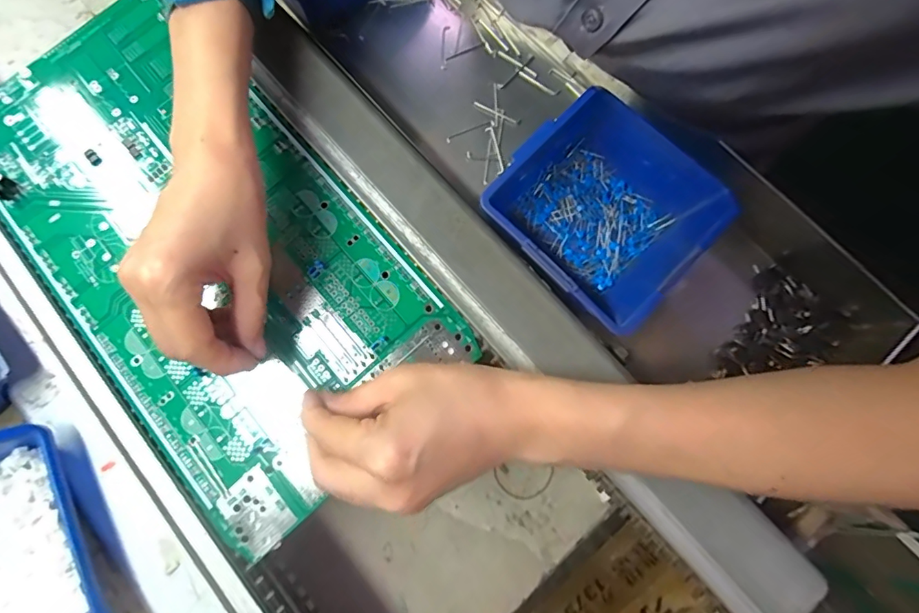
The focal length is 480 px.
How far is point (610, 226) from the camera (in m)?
0.295
